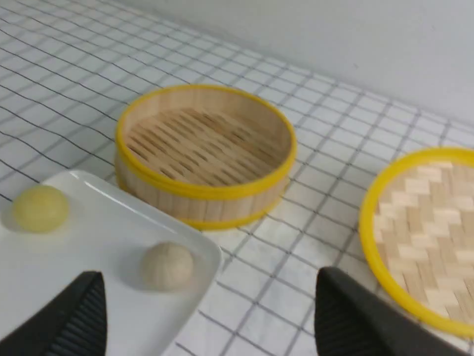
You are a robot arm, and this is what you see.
When packing a bag, which of the basket at 207,140 or the yellow bun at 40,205 is the bulkier item to fit in?
Answer: the basket
If the yellow bun gets towed away from the middle of the image, which side goes last, right or left?
Answer: right
Would the basket at 207,140 slide through a gap that the yellow bun only barely fits through?
Answer: no
